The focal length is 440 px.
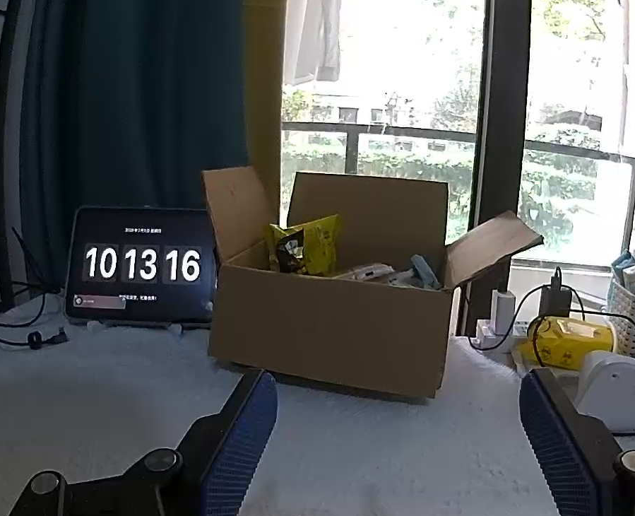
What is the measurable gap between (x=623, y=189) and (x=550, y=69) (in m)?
0.750

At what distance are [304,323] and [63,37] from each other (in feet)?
2.127

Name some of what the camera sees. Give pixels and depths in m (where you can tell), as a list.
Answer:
- open cardboard box [333, 326]: 0.469 m
- yellow snack bag [304, 244]
- tablet clock [143, 265]: 0.633 m
- yellow pack [570, 340]: 0.462 m

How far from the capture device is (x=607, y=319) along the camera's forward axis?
1.780 ft

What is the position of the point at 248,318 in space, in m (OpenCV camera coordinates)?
(-0.079, 0.068, 0.491)

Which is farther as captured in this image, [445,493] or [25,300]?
[25,300]

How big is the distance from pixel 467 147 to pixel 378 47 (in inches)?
26.12

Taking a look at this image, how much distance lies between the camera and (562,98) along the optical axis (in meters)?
1.850

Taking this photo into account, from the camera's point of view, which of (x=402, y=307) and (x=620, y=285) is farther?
(x=620, y=285)

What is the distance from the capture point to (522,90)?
605 mm

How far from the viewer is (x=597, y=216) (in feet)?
6.393

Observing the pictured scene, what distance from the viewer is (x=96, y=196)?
0.693 meters

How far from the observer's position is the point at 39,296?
0.683 m

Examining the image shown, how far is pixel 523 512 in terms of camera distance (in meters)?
0.278

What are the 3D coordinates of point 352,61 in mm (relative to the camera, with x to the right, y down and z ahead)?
(144, -956, 1973)

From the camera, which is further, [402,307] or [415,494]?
[402,307]

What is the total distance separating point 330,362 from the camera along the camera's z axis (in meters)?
0.468

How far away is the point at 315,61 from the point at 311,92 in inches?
30.15
